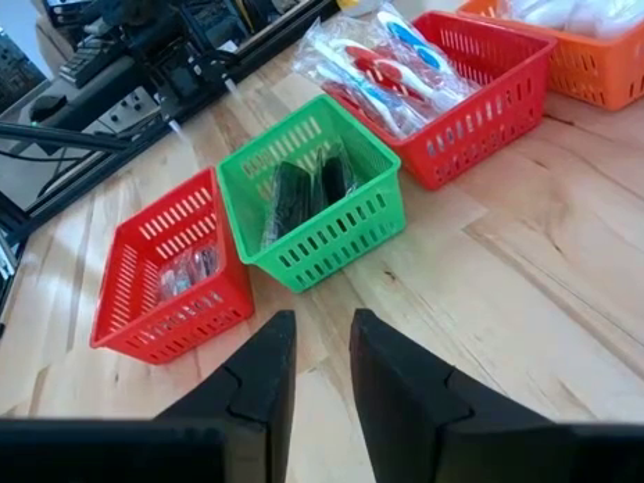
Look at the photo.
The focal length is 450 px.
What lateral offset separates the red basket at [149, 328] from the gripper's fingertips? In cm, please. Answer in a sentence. The side offset from the fingertips to the red basket at [149, 328] works out to 10.1 centimeters left.
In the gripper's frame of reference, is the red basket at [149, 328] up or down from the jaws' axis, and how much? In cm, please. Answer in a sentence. The up/down offset of the red basket at [149, 328] from the tool axis, in the tool frame, is 10.1 centimeters down.
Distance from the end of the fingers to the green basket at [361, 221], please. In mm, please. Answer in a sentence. Measured from the fingertips, the green basket at [361, 221] is 182 millimeters away.
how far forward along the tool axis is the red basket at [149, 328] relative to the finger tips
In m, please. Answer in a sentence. The gripper's remaining advance to be level with the red basket at [149, 328] is 0.173 meters.
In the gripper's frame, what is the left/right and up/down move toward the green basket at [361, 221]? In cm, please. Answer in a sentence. The in-plane displacement from the gripper axis to the green basket at [361, 221] amounts to 3.9 centimeters right and 2.6 centimeters down.
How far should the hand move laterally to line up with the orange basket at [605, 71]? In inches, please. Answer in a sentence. The left/right gap between the gripper fingers and the orange basket at [605, 71] measures 6.8 inches right.
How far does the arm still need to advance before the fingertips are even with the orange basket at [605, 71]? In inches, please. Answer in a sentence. The forward distance from the fingertips along the gripper's axis to the orange basket at [605, 71] is 7.0 inches.
